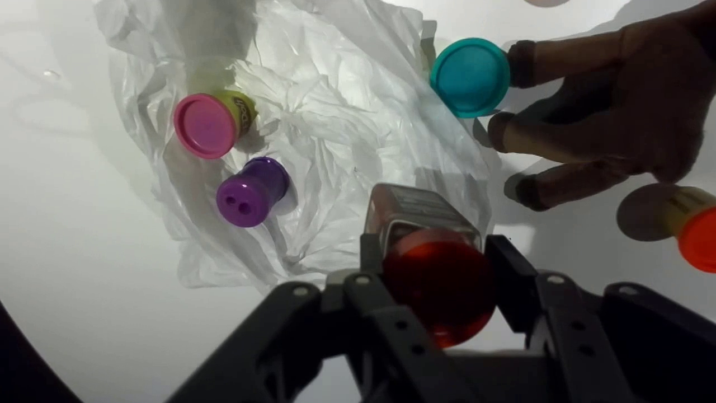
**Question:** Report the point-to-point distance between the purple shaker at pixel x=252, y=193 and the point at x=433, y=198. Report lengths in inches. Number only.
**Answer:** 6.7

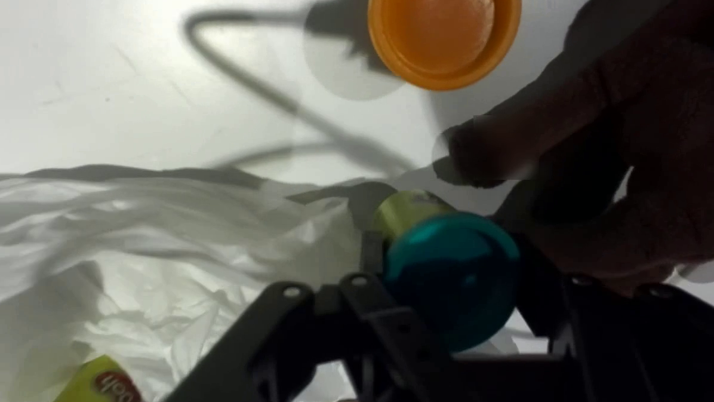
**Question:** Report the point-to-point distance between the yellow Play-Doh can at pixel x=97, y=389 and the point at x=236, y=67. Report lengths in inches. Number only.
**Answer:** 6.9

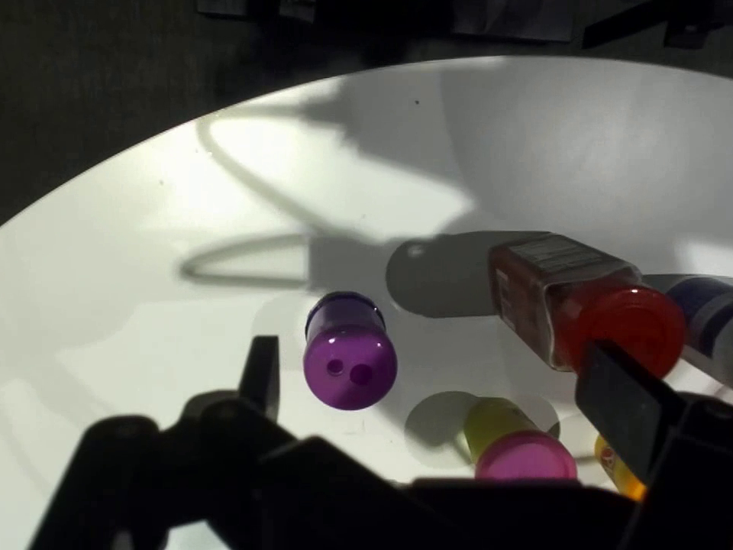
**Question:** Report the point-to-point distance between the point at x=175, y=198 and the purple pot at pixel x=348, y=358. Report lengths in inches. Number only.
**Answer:** 5.2

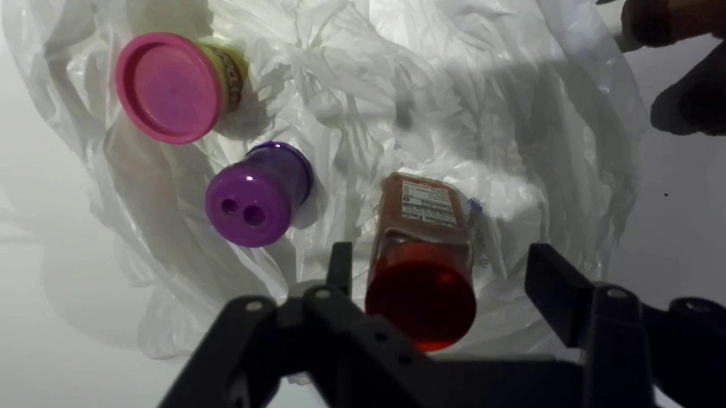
**Question:** Report the point-to-point distance between the lidded pink tub at pixel x=176, y=87 and the red-brown bottle at pixel x=422, y=244. Report lengths in inches. Number only.
**Answer:** 5.3

